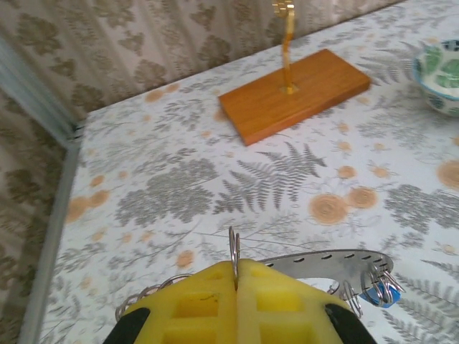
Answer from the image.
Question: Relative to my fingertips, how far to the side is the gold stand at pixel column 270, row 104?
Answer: right: 56 millimeters

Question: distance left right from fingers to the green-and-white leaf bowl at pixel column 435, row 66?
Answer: right: 271 millimeters

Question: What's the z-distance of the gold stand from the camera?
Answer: roughly 432 millimeters

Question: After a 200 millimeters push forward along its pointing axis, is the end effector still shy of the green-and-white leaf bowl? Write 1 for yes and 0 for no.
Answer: 1

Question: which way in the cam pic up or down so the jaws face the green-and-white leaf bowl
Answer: up

